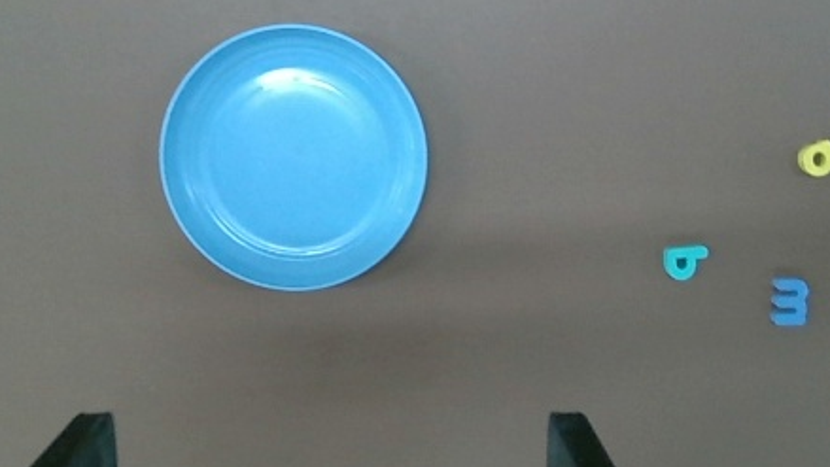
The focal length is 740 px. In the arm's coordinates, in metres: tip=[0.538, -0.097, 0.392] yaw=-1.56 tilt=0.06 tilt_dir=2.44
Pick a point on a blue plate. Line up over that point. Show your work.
Blue plate: pixel (292, 138)
Spot straight below the gripper: (386, 166)
Gap right in the picture ≈ -0.071 m
Gap up in the picture ≈ 0.022 m
Picture right, in the arm's axes = (cos(yaw), sin(yaw)) = (cos(-1.56), sin(-1.56)) = (0.011, -1.000)
Picture up, in the arm's axes = (-sin(yaw), cos(yaw)) = (1.000, 0.011)
Move = gap right × picture right + gap up × picture up = -0.071 × (0.011, -1.000) + 0.022 × (1.000, 0.011) = (0.021, 0.071) m
Goal = tip + move = (0.538, -0.097) + (0.021, 0.071) = (0.559, -0.026) m
Length of the move = √(0.021² + 0.071²) = 0.074 m
Lined up already (within 0.02 m)? 0.074 ≥ 0.02, so no
